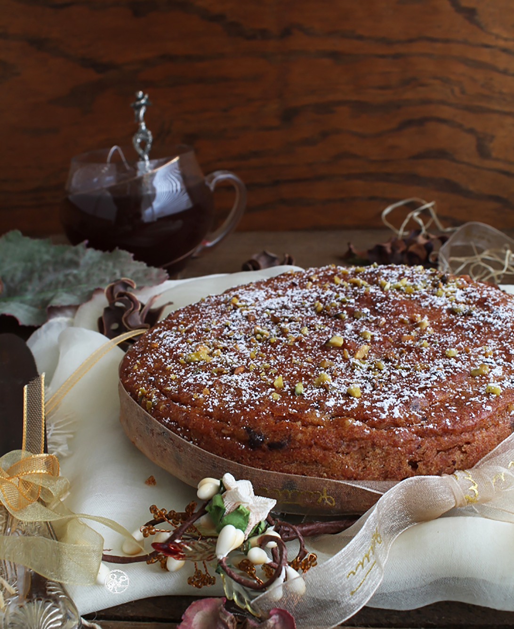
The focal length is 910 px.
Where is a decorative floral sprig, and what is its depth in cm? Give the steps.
Pixel: (229, 541)
Endpoints: (104, 554), (348, 526)
Span in pixels = sqrt((348 - 104)^2 + (554 - 526)^2) = 246 px
Physical span: about 12.3 cm
Distance = focal length * physical span / span in pixels = 910 * 12.3 / 246 = 45.5 cm
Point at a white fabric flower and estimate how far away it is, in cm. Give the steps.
Pixel: (246, 500)
Endpoints: (221, 479), (265, 518)
Span in pixels = sqrt((265 - 221)^2 + (518 - 479)^2) = 59 px
Physical span: about 3.0 cm
Distance = focal length * physical span / span in pixels = 910 * 3.0 / 59 = 46.3 cm
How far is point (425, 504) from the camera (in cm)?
47.2
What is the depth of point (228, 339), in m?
0.550
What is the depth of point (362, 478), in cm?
47.7
